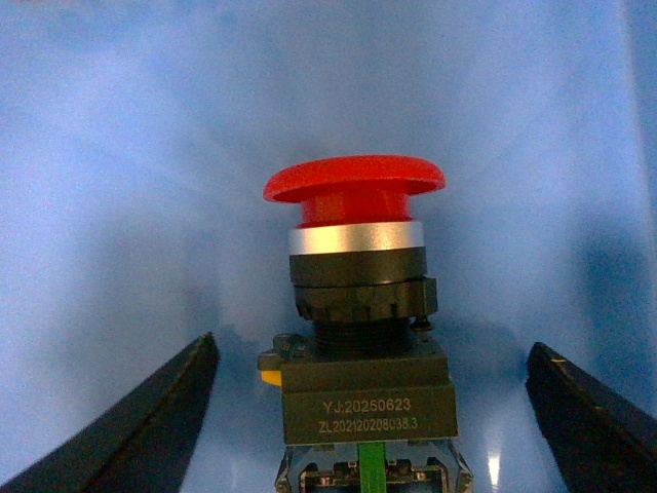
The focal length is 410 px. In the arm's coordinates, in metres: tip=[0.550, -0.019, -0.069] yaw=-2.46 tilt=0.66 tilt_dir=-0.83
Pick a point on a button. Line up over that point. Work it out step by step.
Button: at (356, 313)
Spot straight below the gripper: (363, 338)
Offset right in the picture ≈ -0.003 m
Offset up in the picture ≈ 0.006 m
Picture right, in the arm's axes = (cos(yaw), sin(yaw)) = (cos(-2.46), sin(-2.46)) = (-0.777, -0.630)
Picture up, in the arm's axes = (-sin(yaw), cos(yaw)) = (0.630, -0.777)
Move = offset right × picture right + offset up × picture up = -0.003 × (-0.777, -0.630) + 0.006 × (0.630, -0.777) = (0.006, -0.003) m
Target = tip + move = (0.550, -0.019) + (0.006, -0.003) = (0.556, -0.022) m
Distance to move = √(0.006² + (-0.003)²) = 0.007 m
Lined up before moving (within 0.02 m)? 0.007 < 0.02, so yes
